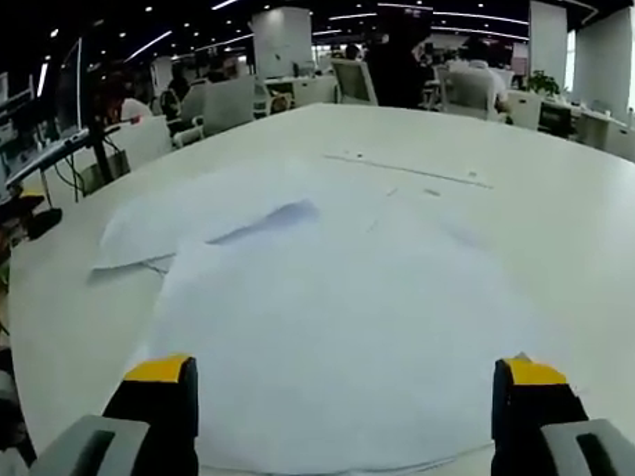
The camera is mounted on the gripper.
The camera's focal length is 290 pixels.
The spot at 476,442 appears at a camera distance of 11.3 cm.
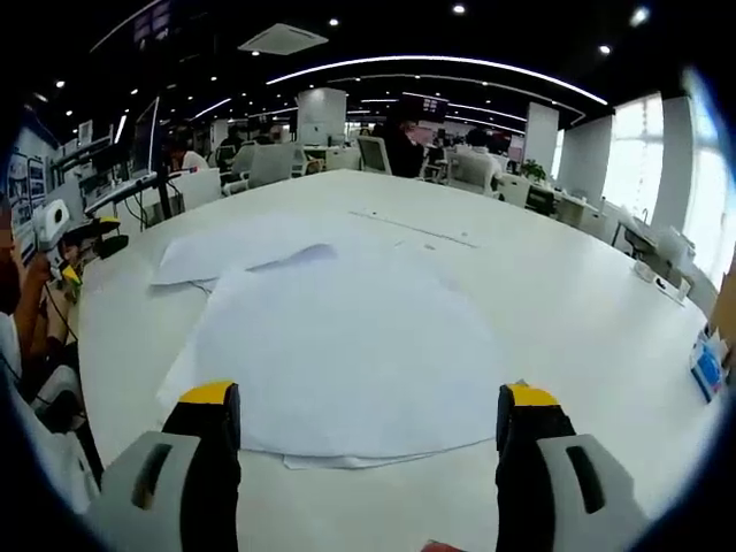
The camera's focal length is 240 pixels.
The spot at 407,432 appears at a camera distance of 13.9 cm.
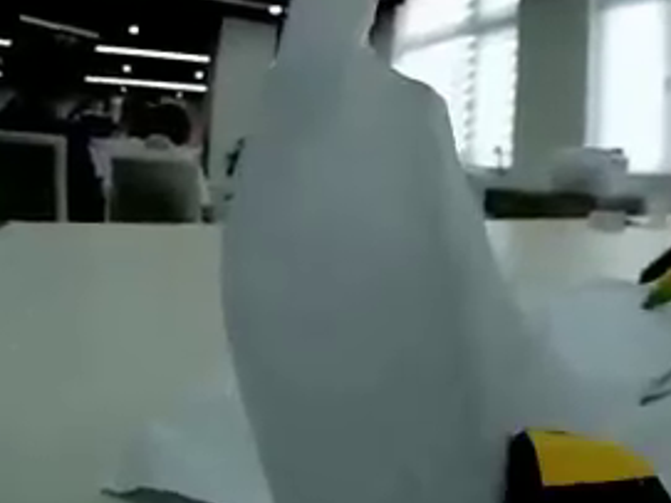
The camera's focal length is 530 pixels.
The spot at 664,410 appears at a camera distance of 22.6 cm.
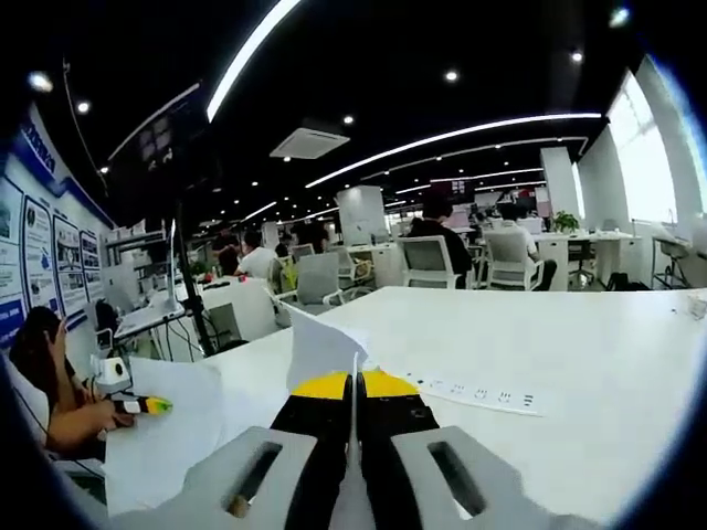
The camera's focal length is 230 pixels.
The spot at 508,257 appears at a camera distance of 187.6 cm.
